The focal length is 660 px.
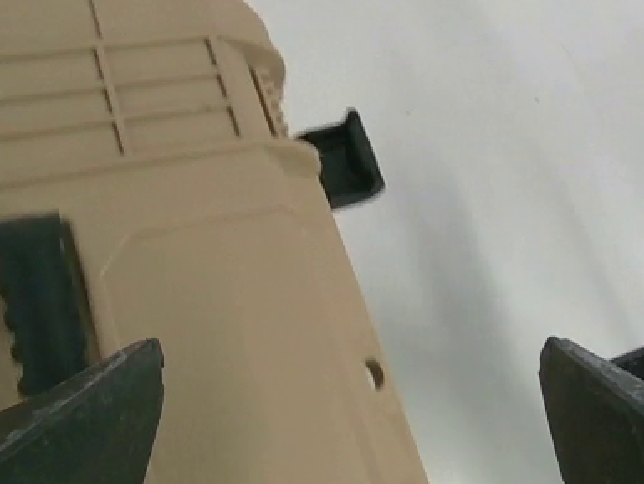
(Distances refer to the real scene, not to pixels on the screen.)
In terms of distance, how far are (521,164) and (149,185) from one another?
414 mm

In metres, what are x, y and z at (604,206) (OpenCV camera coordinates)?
(0.261, -0.032, 0.591)

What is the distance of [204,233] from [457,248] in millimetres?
318

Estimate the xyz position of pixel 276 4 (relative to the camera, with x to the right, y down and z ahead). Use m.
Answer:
(-0.039, -0.211, 0.594)

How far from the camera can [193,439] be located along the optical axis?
0.745 ft

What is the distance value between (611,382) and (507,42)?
0.60 m

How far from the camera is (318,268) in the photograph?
0.27m

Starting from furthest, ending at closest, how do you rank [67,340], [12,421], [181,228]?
[181,228], [67,340], [12,421]

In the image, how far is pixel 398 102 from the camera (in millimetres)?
581

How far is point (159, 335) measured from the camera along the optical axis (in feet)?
0.78

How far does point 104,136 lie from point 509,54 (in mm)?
486

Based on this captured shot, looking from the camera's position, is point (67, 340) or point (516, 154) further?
point (516, 154)

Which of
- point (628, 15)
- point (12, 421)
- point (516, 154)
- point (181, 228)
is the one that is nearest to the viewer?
point (12, 421)

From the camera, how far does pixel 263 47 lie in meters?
0.31

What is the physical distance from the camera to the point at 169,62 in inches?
11.12

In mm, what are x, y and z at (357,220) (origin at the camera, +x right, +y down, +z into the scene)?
(28, -17, 523)

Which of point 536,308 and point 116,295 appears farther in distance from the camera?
point 536,308

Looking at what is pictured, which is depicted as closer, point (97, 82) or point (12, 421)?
point (12, 421)

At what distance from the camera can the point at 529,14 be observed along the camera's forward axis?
67.1 centimetres

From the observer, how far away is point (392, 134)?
1.857 ft

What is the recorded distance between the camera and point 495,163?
58.1cm

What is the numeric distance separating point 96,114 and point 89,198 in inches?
1.47

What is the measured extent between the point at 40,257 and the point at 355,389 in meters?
0.12
